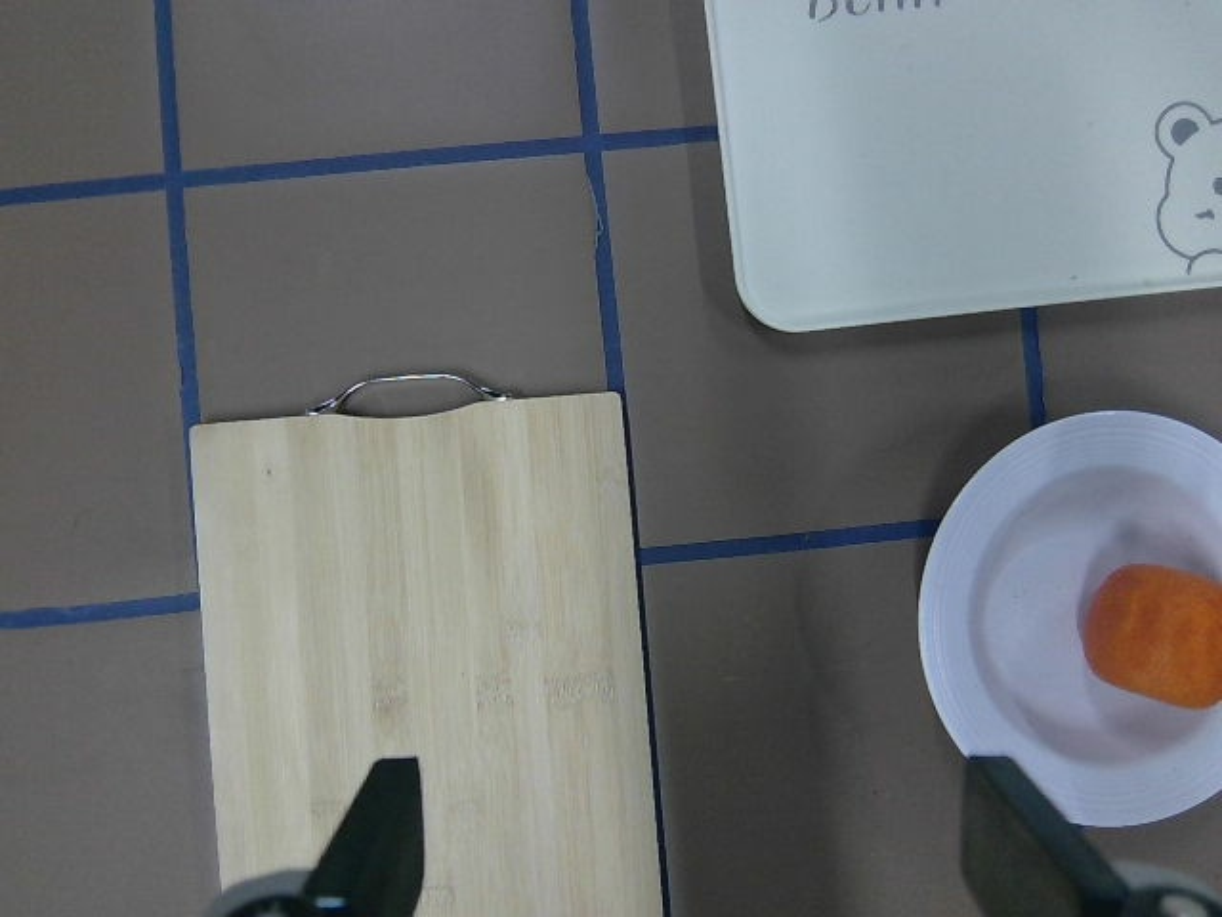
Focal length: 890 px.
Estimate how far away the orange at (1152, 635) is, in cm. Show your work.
Actual span ≈ 7.0 cm
Opposite edges: (1152, 566), (1152, 696)
Span in pixels = 696 - 566 = 130 px
Depth = focal length * actual span / span in pixels = 890 * 7.0 / 130 = 47.9 cm
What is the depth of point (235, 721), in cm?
49.0
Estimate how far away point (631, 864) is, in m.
0.494
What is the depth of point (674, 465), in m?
0.510
